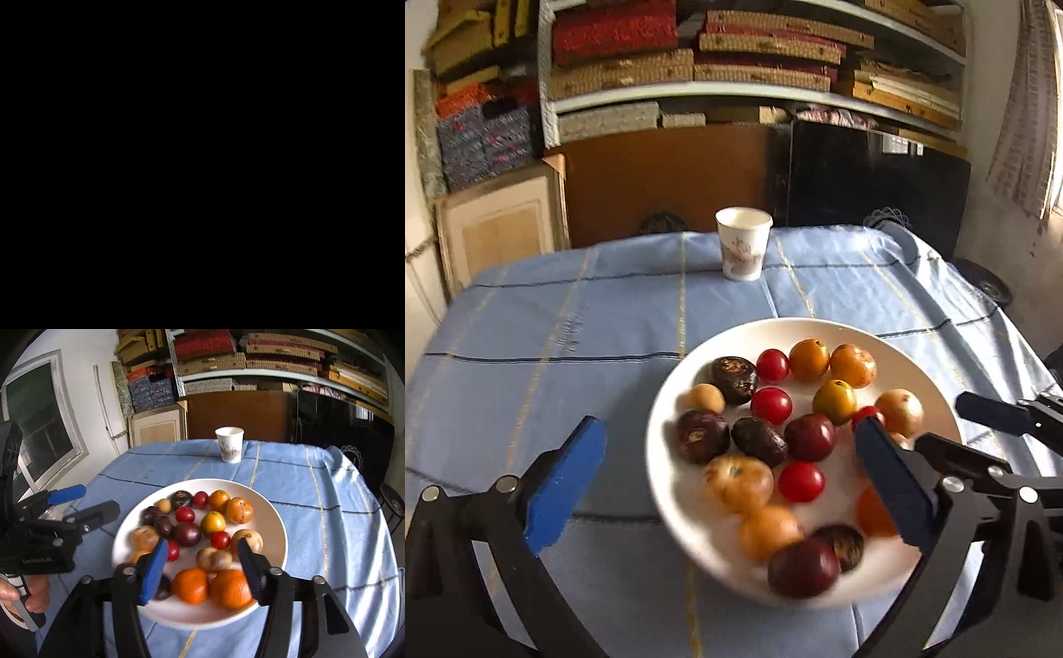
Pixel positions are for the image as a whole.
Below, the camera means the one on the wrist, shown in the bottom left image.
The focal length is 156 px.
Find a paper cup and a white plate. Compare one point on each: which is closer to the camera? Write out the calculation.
Paper cup: at (229, 444), depth ≈ 37.0 cm
White plate: at (276, 516), depth ≈ 21.5 cm
Comparison: 21.5 < 37.0
Answer: white plate
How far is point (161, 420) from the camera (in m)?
1.20
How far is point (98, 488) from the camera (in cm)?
42.2
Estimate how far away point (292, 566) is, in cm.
18.4
